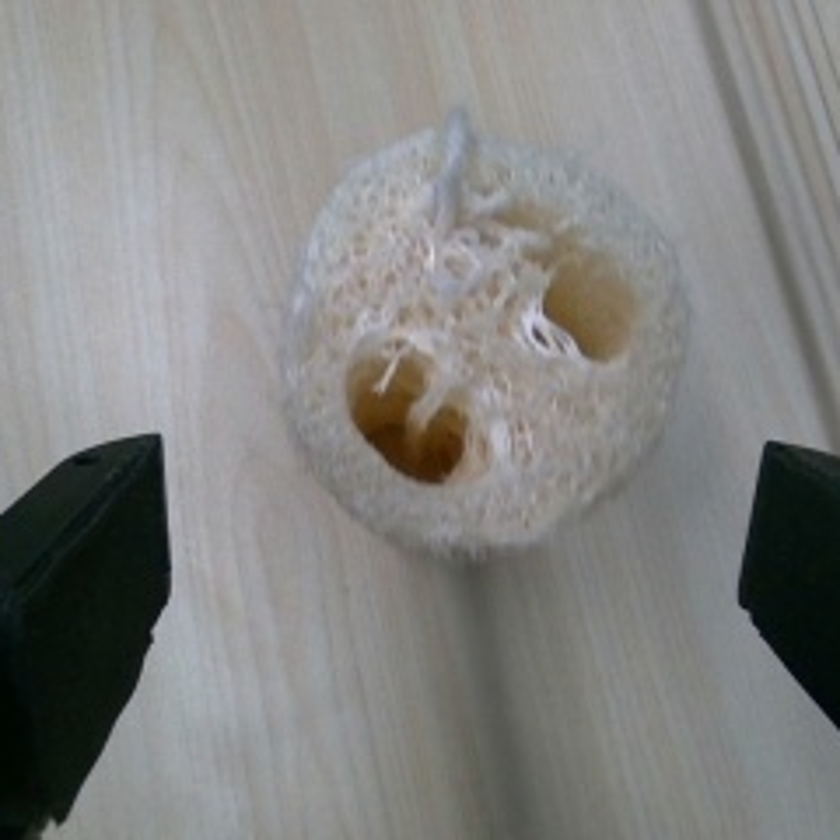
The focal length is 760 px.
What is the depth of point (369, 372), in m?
0.112
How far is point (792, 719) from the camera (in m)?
0.175
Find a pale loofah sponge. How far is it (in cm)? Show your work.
Location: (488, 330)
Edges: (394, 536), (562, 162)
Size in pixels = √((562 − 394)² + (536 − 162)²) = 410 px
True size ≈ 5.9 cm
Distance from the camera = focal length × true size ÷ size in pixels = 760 × 5.9 ÷ 410 = 10.9 cm
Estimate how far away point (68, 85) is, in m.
0.209
